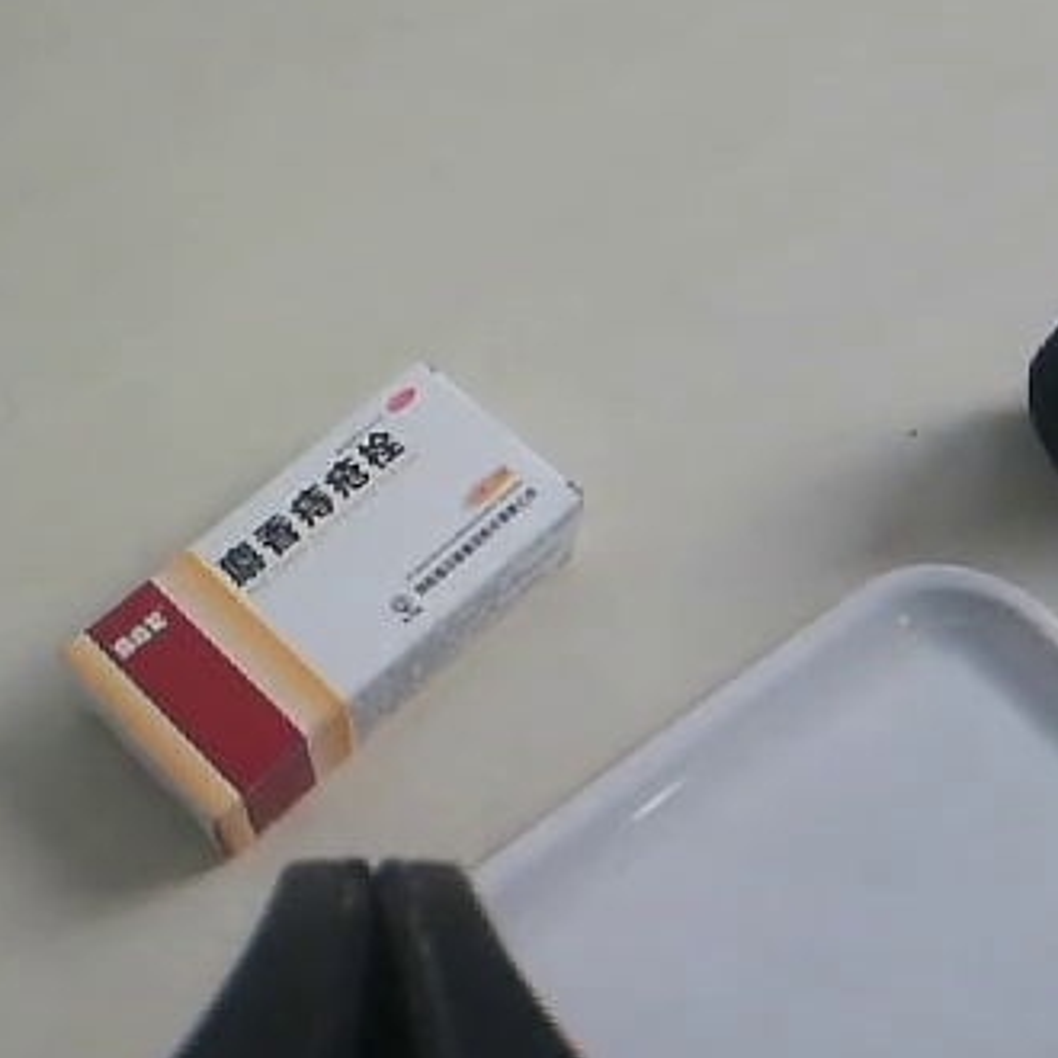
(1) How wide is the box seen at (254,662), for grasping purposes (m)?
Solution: 0.062
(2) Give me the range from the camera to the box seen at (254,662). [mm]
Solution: 375
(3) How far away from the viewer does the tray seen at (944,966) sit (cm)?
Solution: 36.5
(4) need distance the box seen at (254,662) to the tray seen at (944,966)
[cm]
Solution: 17.4
